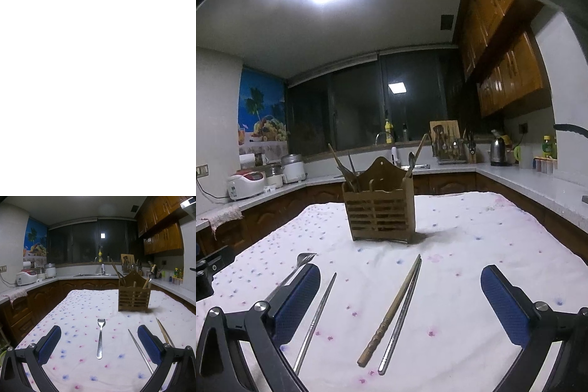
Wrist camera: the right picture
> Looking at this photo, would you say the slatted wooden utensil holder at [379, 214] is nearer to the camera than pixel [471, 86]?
yes
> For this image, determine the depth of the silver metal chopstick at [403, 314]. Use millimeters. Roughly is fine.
200
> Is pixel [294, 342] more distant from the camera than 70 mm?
yes
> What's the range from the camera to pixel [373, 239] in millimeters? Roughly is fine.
424
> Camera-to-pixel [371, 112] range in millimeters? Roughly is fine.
1996
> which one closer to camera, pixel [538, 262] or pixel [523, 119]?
pixel [538, 262]
